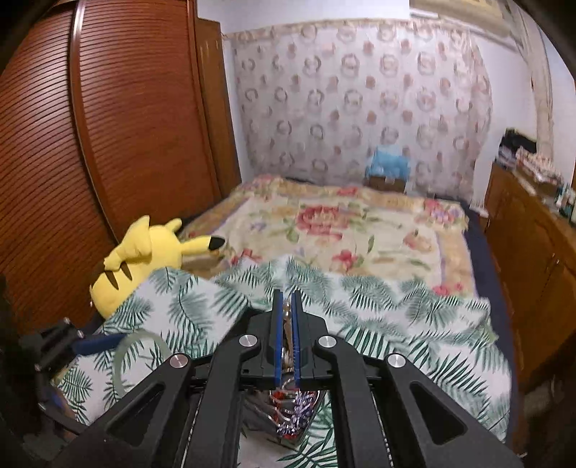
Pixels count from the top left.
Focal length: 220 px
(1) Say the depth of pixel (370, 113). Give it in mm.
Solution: Approximately 1513 millimeters.
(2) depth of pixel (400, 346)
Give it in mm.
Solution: Roughly 248 millimeters from the viewpoint.
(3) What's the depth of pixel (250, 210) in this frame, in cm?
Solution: Somewhere near 115.9 centimeters.
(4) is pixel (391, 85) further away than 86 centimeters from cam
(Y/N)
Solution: Y
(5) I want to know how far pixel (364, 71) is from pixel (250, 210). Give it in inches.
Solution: ~57.3 inches
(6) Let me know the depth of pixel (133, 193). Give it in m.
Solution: 0.804 meters, roughly.
